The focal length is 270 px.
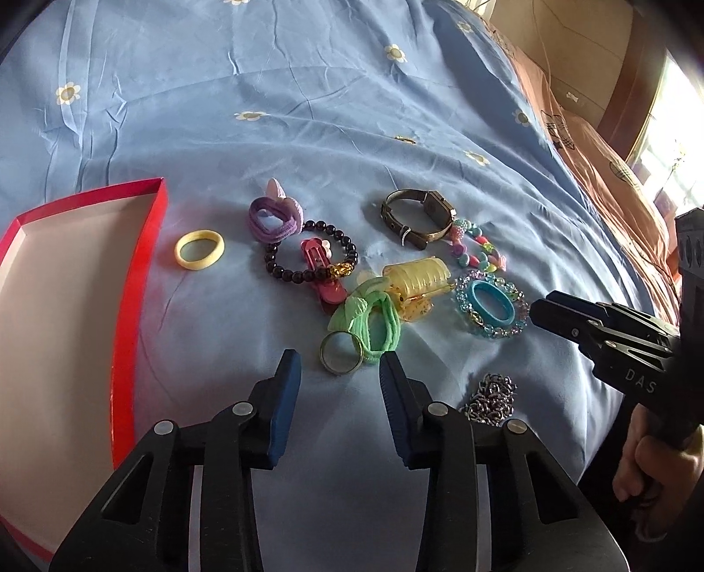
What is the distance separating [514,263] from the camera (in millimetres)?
205

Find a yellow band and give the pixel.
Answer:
[199,249]

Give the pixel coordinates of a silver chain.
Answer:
(491, 398)

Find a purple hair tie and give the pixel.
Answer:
(275,219)

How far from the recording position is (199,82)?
0.282 meters

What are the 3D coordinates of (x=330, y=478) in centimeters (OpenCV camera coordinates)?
(-0.4, 8.5, 10.0)

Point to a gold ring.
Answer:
(341, 359)

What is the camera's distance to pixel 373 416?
0.119 metres

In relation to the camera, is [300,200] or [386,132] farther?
[386,132]

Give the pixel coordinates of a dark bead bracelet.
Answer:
[310,258]

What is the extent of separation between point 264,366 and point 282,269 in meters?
0.064

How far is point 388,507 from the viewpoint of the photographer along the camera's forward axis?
3.61 inches

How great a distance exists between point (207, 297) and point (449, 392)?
150 millimetres

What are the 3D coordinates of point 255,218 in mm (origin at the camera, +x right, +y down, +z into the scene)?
(-61, -52, 188)

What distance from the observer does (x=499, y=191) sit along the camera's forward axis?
271mm

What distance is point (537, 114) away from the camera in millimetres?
454

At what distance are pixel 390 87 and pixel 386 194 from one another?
0.330m

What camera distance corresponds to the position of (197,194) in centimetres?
20.8

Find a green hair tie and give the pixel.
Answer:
(374, 325)

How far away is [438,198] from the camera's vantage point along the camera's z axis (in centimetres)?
21.7

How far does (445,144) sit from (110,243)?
1.439 feet

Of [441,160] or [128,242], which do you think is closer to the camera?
[128,242]

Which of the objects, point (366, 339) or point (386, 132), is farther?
point (386, 132)
